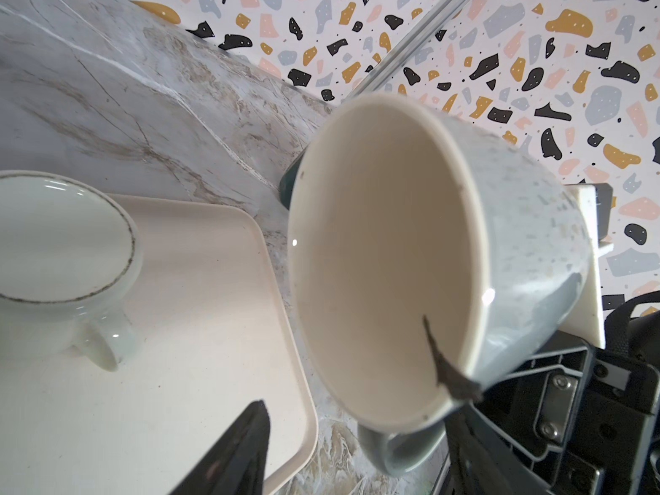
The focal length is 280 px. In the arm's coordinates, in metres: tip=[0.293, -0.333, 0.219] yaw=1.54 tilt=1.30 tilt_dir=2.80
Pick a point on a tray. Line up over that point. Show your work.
Tray: pixel (65, 427)
Going straight down, the gripper lands at: (146, 463)
Gap right in the picture ≈ -0.053 m
Gap up in the picture ≈ 0.014 m
Picture right, in the arm's axes = (cos(yaw), sin(yaw)) = (cos(1.54), sin(1.54)) = (0.031, 1.000)
Picture up, in the arm's axes = (-sin(yaw), cos(yaw)) = (-1.000, 0.031)
Move = gap right × picture right + gap up × picture up = -0.053 × (0.031, 1.000) + 0.014 × (-1.000, 0.031) = (-0.016, -0.053) m
Goal = tip + move = (0.293, -0.333) + (-0.016, -0.053) = (0.277, -0.386) m
Distance to move = √((-0.016)² + (-0.053)²) = 0.055 m
Lined up before moving (within 0.02 m)? 0.055 ≥ 0.02, so no
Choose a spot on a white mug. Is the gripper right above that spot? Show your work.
White mug: pixel (50, 251)
Going straight down, the gripper lands at: (146, 463)
Gap right in the picture ≈ -0.103 m
Gap up in the picture ≈ 0.073 m
Picture right, in the arm's axes = (cos(yaw), sin(yaw)) = (cos(1.54), sin(1.54)) = (0.031, 1.000)
Picture up, in the arm's axes = (-sin(yaw), cos(yaw)) = (-1.000, 0.031)
Move = gap right × picture right + gap up × picture up = -0.103 × (0.031, 1.000) + 0.073 × (-1.000, 0.031) = (-0.076, -0.101) m
Goal = tip + move = (0.293, -0.333) + (-0.076, -0.101) = (0.217, -0.434) m
Distance to move = √((-0.076)² + (-0.101)²) = 0.126 m
Lined up (within 0.02 m)? 0.126 ≥ 0.02, so no
